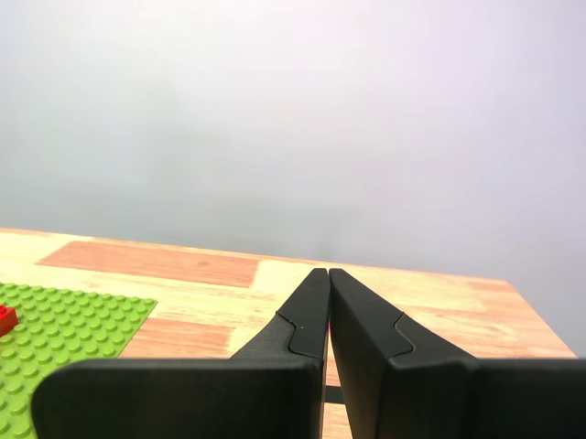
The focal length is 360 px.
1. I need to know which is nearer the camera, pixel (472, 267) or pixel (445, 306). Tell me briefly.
Pretty sure it's pixel (445, 306).
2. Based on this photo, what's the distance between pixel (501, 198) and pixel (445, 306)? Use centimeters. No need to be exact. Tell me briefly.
Roughly 68 centimetres in a straight line.
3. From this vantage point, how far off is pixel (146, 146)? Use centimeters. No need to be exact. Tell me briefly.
The depth is 103 centimetres.
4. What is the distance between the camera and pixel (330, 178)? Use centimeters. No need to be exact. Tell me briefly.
Its depth is about 102 centimetres.
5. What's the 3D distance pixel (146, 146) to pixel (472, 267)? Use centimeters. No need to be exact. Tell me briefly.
~102 centimetres
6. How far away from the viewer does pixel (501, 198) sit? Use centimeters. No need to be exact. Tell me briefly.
It's 100 centimetres away.
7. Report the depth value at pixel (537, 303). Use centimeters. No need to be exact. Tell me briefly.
I'd estimate 109 centimetres.
